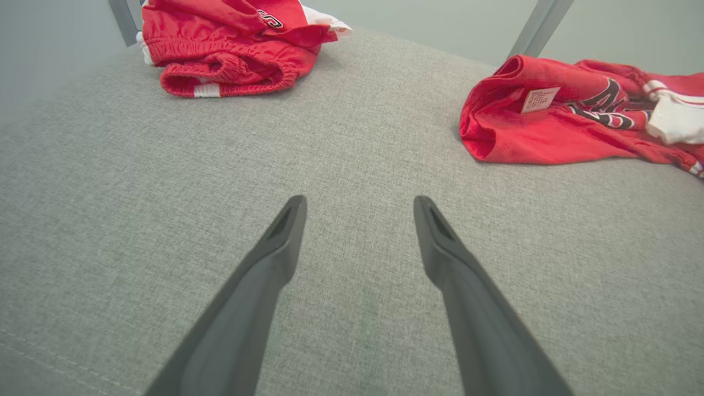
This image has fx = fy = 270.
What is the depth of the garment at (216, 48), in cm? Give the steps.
Actual size: about 14.8 cm
Opposite edges: (142, 48), (319, 48)
Size in the image = 319 - 142 = 177 px
Depth = focal length * actual size / size in the image = 270 * 14.8 / 177 = 22.6 cm
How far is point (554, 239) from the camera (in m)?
0.18
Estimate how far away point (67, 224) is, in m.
0.14
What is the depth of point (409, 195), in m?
0.18
